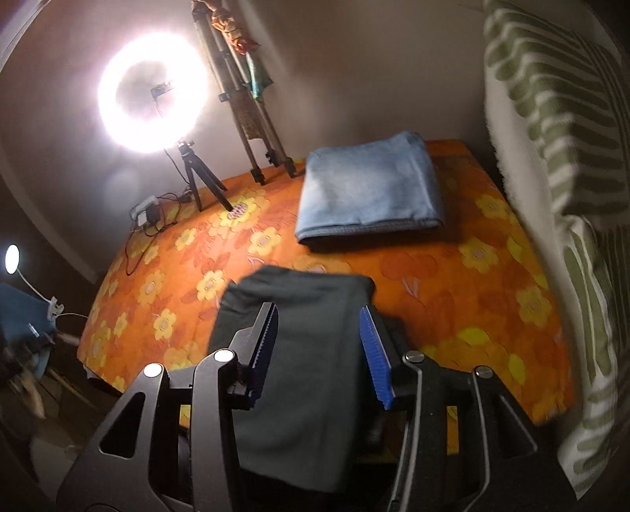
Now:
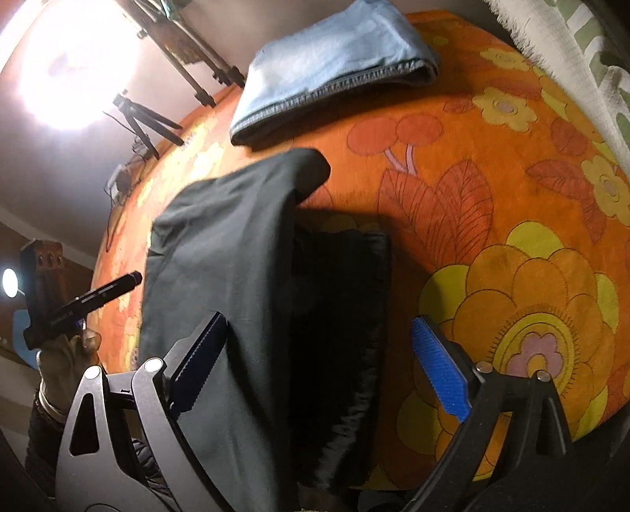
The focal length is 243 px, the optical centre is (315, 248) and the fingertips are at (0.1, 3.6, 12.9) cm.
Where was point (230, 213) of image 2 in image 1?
[315, 305]
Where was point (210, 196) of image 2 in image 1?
[289, 283]
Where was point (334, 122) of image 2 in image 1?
[371, 248]
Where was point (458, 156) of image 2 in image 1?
[442, 289]
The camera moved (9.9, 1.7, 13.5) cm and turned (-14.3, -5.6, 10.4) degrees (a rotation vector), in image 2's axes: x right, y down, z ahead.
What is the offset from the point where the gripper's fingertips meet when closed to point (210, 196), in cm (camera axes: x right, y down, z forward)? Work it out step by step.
In image 1: (289, 283)
Lens distortion: too large to triangulate
Estimated depth ≈ 20.2 cm
Right of the camera ≈ -9.6 cm
Down from the camera ≈ -4.7 cm
Offset = (right, down, depth) − fingertips = (-9.6, -4.7, 20.2) − (0.1, 3.6, 12.9) = (-9.7, -8.3, 7.3) cm
Between the fingers? no
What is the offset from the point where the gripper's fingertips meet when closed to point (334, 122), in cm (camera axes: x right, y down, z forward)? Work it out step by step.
In image 1: (371, 248)
Lens distortion: large, but it mostly cancels out here
Corrected for the turn = (371, 248) rotated by (14.3, 5.6, -10.4) degrees = (393, 172)
Disparity in x = 393 − 334 = 59 px
Pixels from centre = 393 − 315 = 78 px
Depth = (focal length × move right − pixels from centre × move ahead) / disparity = (243 × 9.9 − 78 × 13.5) / 59 = (2405.7 − 1053) / 59 = 1352.7 / 59 = 22.9 cm
Right of the camera ≈ 1.9 cm
Down from the camera ≈ -13.2 cm
Offset = (right, down, depth) − fingertips = (1.9, -13.2, 22.9) − (0.1, 3.6, 12.9) = (1.8, -16.8, 10.0) cm
Between the fingers? no
